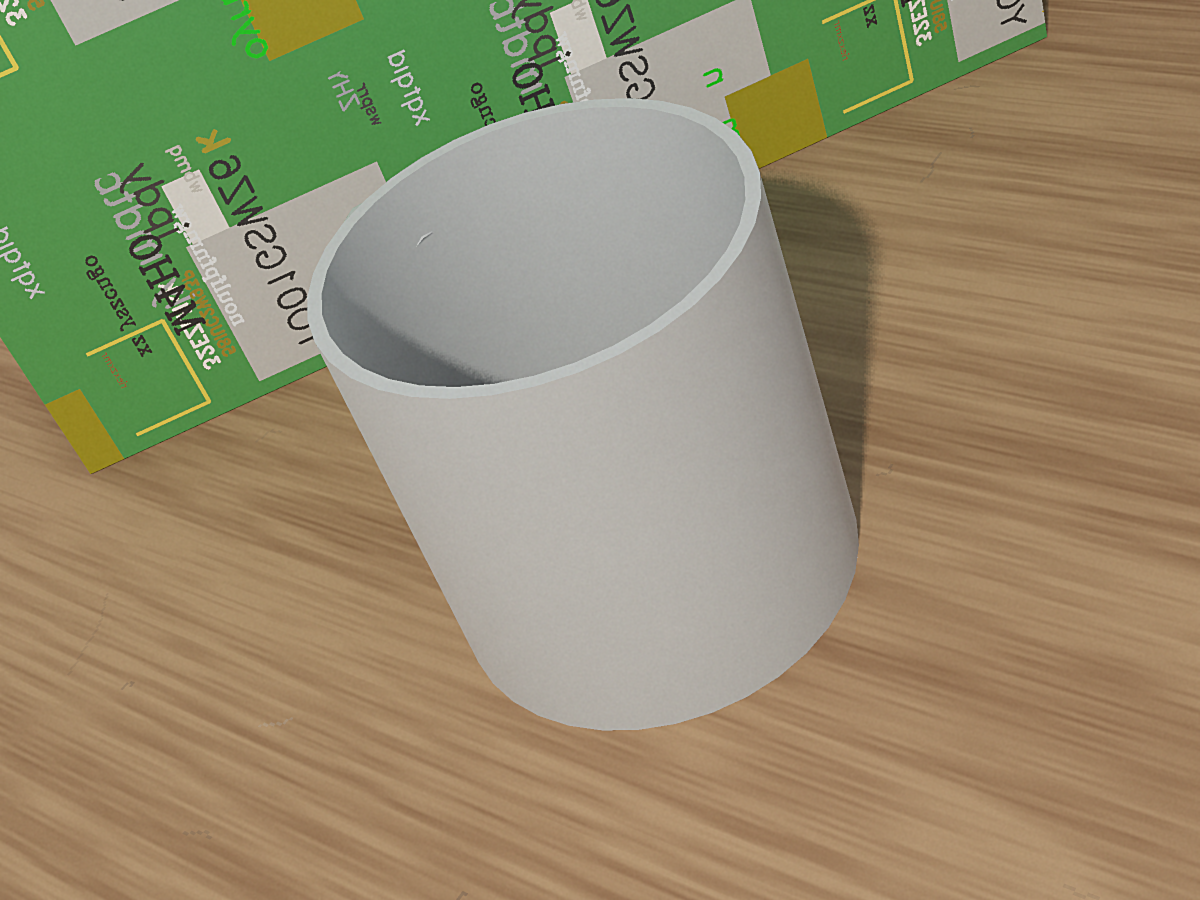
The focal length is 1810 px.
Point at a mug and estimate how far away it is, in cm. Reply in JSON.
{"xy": [620, 463], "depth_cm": 32.8}
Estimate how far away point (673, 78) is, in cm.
48.6
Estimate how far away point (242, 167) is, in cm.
46.0
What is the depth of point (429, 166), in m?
0.379
